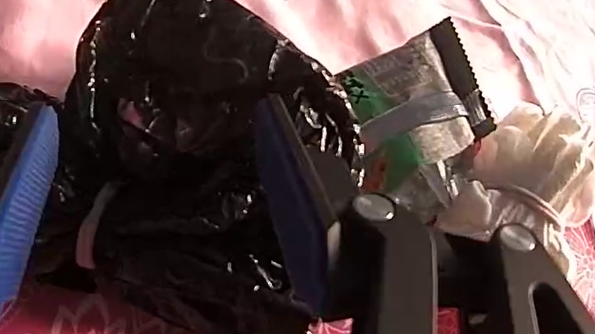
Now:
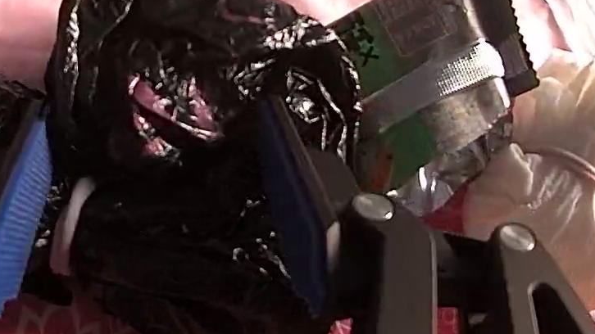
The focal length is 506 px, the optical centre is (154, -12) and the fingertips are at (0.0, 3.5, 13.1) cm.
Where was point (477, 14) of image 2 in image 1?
[446, 74]
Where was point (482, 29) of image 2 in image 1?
[450, 84]
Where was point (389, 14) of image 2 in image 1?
[375, 70]
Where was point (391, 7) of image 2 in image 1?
[376, 66]
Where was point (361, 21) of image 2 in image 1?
[352, 75]
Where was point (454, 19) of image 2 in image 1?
[428, 74]
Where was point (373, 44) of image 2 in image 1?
[363, 89]
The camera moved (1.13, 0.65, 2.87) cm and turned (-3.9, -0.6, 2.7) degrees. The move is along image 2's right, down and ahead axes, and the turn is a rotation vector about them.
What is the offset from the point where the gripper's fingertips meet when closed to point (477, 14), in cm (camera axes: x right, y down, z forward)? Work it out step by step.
Match in image 1: (446, 74)
Lens distortion: too large to triangulate
Depth ≈ 14.3 cm
Right of the camera ≈ 10.7 cm
Down from the camera ≈ 0.9 cm
Offset = (right, down, depth) − fingertips = (10.7, 0.9, 14.3) − (0.0, 3.5, 13.1) = (10.7, -2.6, 1.2) cm
If I closed now, would that point be between the fingertips? no
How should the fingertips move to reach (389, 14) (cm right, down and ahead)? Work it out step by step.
Match in image 1: (375, 70)
Lens distortion: too large to triangulate
Depth ≈ 15.4 cm
Right of the camera ≈ 7.8 cm
Down from the camera ≈ 0.9 cm
Offset = (right, down, depth) − fingertips = (7.8, 0.9, 15.4) − (0.0, 3.5, 13.1) = (7.8, -2.6, 2.3) cm
If I closed now, would that point be between the fingertips? no
